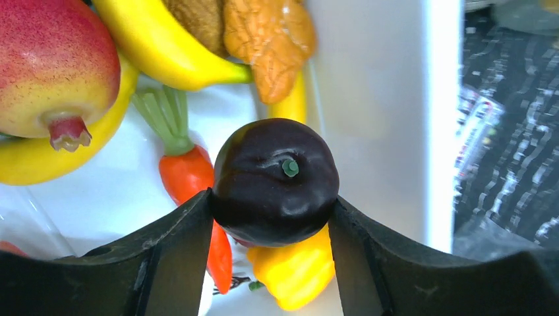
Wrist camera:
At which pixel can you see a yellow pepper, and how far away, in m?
(296, 270), 0.242 meters
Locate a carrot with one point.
(187, 178)
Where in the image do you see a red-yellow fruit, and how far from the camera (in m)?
(53, 59), 0.120 meters
